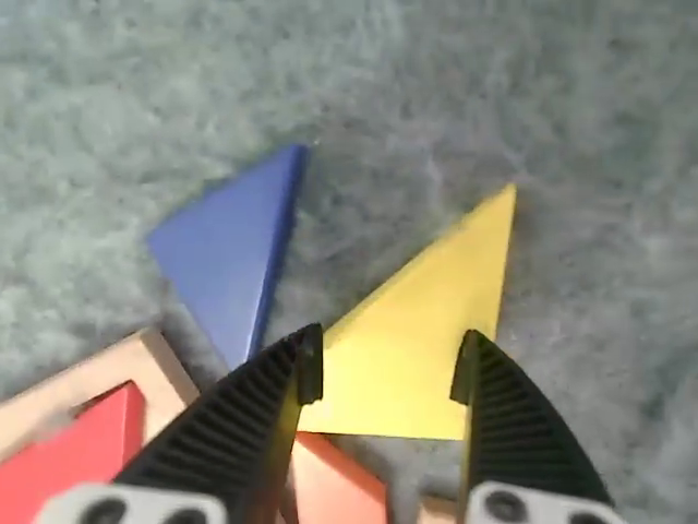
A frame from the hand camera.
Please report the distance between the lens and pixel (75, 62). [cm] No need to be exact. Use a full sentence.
Pixel (75, 62) sits 12 cm from the camera.
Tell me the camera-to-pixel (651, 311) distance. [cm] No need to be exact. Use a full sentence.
Pixel (651, 311) lies at roughly 12 cm from the camera.
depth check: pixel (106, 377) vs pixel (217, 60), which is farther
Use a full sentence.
Checking pixel (106, 377) against pixel (217, 60), the farther from the camera turns out to be pixel (106, 377).
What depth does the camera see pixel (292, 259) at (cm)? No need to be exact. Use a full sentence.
Pixel (292, 259) appears at a camera distance of 13 cm.
